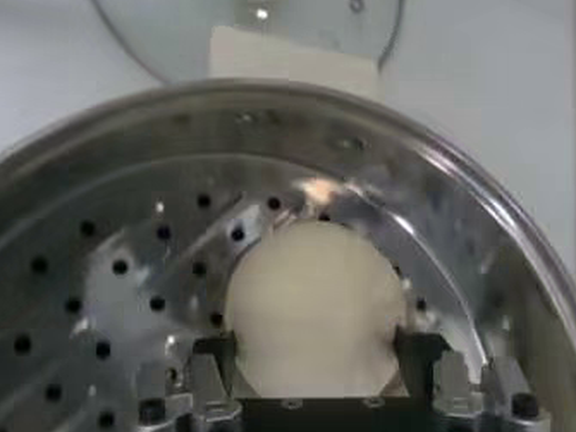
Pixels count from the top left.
What's the distance from my viewpoint to the tray near x=50, y=336, in mm?
239
If I'm looking through this camera, how far away is pixel x=434, y=178, in mm?
266
What's the z-distance of pixel x=422, y=212 from the camera, in mm?
282
